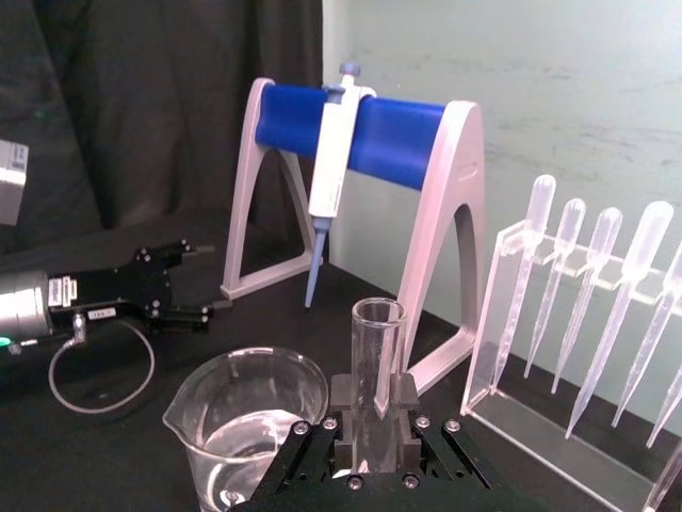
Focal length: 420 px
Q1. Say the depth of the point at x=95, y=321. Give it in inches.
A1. About 14.5 inches.

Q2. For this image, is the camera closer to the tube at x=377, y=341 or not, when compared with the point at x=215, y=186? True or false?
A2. True.

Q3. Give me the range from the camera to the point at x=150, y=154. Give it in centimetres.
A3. About 75.8 centimetres.

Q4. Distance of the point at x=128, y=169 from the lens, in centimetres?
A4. About 74.5 centimetres.

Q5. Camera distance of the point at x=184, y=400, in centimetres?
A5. About 26.3 centimetres.

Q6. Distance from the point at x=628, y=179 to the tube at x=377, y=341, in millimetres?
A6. About 618 millimetres.

